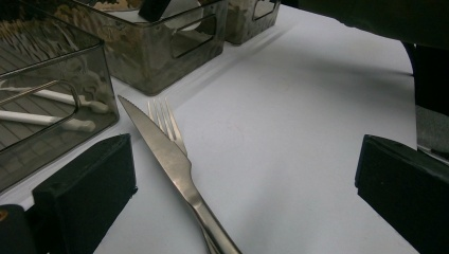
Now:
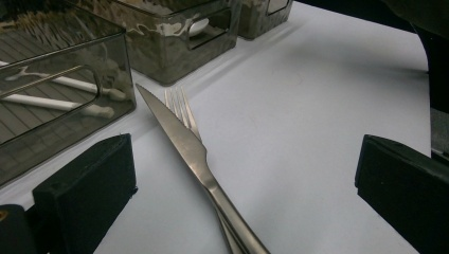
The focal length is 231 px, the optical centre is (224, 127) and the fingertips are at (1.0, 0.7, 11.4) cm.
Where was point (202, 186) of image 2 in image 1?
[186, 202]
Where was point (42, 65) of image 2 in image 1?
[19, 78]
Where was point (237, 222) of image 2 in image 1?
[223, 241]
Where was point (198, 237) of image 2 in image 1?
out of view
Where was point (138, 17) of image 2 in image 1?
[119, 26]
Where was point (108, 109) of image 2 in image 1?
[89, 123]
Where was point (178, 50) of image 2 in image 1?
[162, 59]
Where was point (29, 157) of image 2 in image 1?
[3, 177]
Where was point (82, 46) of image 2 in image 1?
[56, 60]
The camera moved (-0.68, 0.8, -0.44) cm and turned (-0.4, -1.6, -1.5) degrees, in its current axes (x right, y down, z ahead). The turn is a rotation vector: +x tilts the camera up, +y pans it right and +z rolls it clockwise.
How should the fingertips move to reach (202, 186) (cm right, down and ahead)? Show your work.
Same point in image 1: (186, 202)
Lens distortion: small
With the camera's turn undone = (186, 202) rotated by (0.4, 1.6, 1.5) degrees = (191, 199)
Parallax in y = 199 − 186 = 13 px
Pixels from centre = 199 − 127 = 72 px
Depth = (focal length × move down − pixels from centre × move ahead) ÷ parallax = (231 × 0.8 − 72 × (-0.44)) ÷ 13 = (184.8 − (-31.68)) ÷ 13 = 216.48 ÷ 13 = 16.7 cm
Right of the camera = (x − centre x) × depth ÷ focal length = (202 − 224) × 16.7 ÷ 231 = -1.6 cm
Down from the camera = (y − centre y) × depth ÷ focal length = (186 − 127) × 16.7 ÷ 231 = 4.3 cm
Offset = (right, down, depth) − fingertips = (-1.6, 4.3, 16.7) − (1.0, 0.7, 11.4) = (-2.6, 3.6, 5.3) cm
Between the fingers? no
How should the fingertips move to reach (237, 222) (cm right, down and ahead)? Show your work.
Same point in image 1: (223, 241)
Lens distortion: small
With the camera's turn undone = (223, 241) rotated by (0.4, 1.6, 1.5) degrees = (226, 239)
Parallax in y = 239 − 222 = 17 px
Pixels from centre = 239 − 127 = 112 px
Depth = (focal length × move down − pixels from centre × move ahead) ÷ parallax = (231 × 0.8 − 112 × (-0.44)) ÷ 17 = (184.8 − (-49.28)) ÷ 17 = 234.08 ÷ 17 = 13.8 cm
Right of the camera = (x − centre x) × depth ÷ focal length = (237 − 224) × 13.8 ÷ 231 = 0.8 cm
Down from the camera = (y − centre y) × depth ÷ focal length = (222 − 127) × 13.8 ÷ 231 = 5.7 cm
Offset = (right, down, depth) − fingertips = (0.8, 5.7, 13.8) − (1.0, 0.7, 11.4) = (-0.2, 5.0, 2.4) cm
Between the fingers? no
